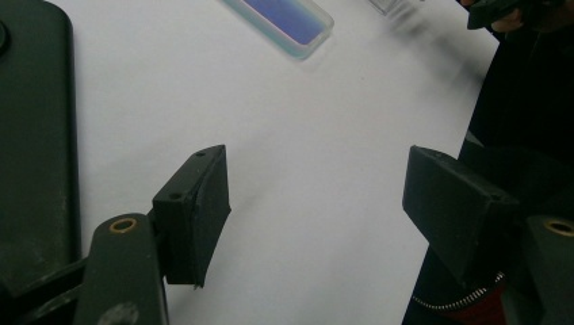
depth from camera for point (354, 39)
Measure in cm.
28.8 centimeters
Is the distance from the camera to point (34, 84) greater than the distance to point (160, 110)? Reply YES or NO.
NO
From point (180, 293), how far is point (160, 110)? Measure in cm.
9.6 centimeters
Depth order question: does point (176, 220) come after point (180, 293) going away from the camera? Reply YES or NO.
NO
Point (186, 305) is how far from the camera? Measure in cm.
12.6 centimeters
